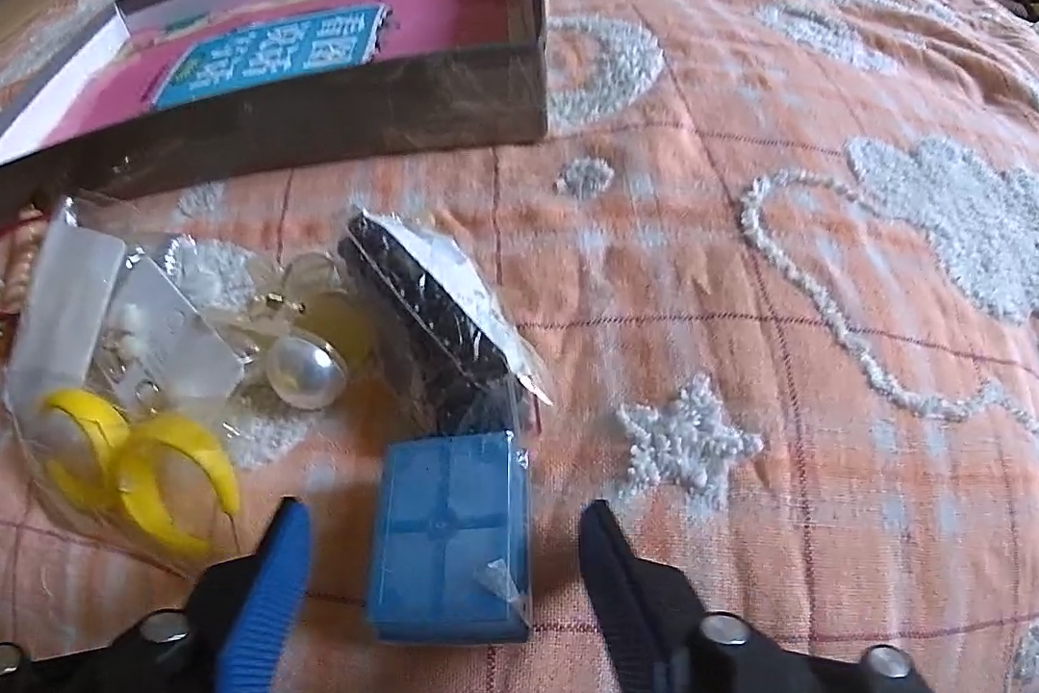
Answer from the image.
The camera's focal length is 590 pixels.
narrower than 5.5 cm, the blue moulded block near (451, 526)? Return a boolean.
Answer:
True
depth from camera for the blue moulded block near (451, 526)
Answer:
Somewhere near 11.4 cm.
